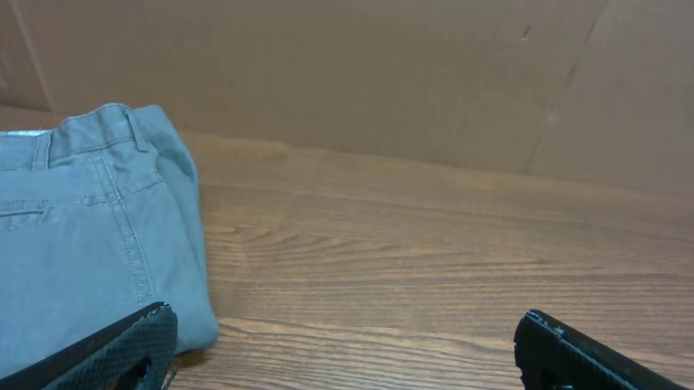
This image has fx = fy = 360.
(1) Depth of pixel <193, 323> from the viewer?
Solution: 24.0 cm
(2) how much deeper in the frame is pixel <406, 290> than pixel <161, 359>
Solution: 26.0 cm
(3) Can you tell how far pixel <395, 312> is from the camera?
Solution: 32.2 cm
(4) pixel <455, 245> vs pixel <102, 153>, which is further away
Solution: Pixel <455, 245>
(5) How far apart are pixel <161, 359> and pixel <193, 323> in real space, point to point?
Solution: 16.7 cm
